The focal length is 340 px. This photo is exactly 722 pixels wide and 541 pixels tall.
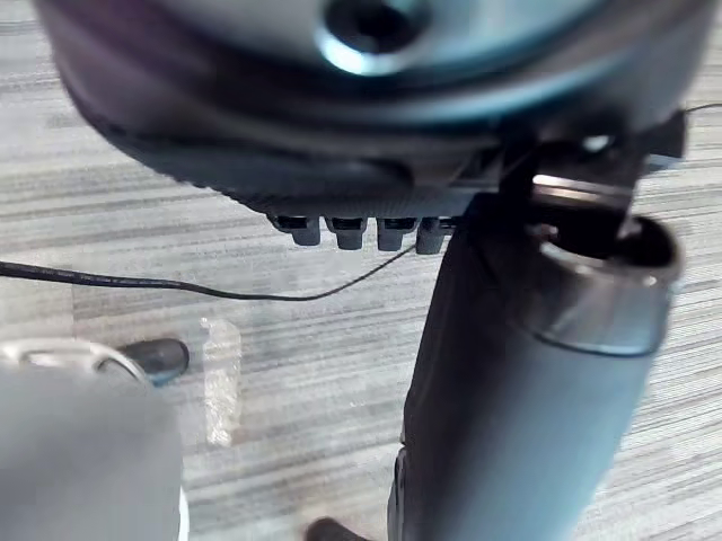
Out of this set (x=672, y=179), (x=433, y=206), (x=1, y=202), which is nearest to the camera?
(x=433, y=206)

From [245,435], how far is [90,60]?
1.910 ft

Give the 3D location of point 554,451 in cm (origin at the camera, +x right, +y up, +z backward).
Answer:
(2.5, -2.3, -4.6)

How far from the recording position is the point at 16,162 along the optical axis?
508 mm

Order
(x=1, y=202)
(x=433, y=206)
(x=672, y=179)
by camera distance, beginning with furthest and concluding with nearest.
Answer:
(x=672, y=179) → (x=1, y=202) → (x=433, y=206)

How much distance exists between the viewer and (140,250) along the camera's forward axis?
52.7cm

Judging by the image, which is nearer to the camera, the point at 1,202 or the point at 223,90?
the point at 223,90

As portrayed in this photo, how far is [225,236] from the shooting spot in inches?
21.89

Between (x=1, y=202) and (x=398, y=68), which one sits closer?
(x=398, y=68)

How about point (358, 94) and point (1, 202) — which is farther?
point (1, 202)

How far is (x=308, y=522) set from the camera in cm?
53.4

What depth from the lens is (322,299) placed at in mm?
583

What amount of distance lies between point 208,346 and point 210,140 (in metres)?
0.551

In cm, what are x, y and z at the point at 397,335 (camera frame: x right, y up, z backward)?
(4.2, -8.7, -60.4)

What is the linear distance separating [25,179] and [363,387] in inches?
24.59

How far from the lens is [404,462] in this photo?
0.231 ft

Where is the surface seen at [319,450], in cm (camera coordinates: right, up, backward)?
(-9.0, -27.0, -55.5)

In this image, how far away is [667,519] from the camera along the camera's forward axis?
2.197ft

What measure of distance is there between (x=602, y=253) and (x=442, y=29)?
0.035 meters

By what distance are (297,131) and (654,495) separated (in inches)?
37.87

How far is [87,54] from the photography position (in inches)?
1.62

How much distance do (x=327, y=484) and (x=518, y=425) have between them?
0.598 meters

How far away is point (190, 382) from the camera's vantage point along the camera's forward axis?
0.522 m
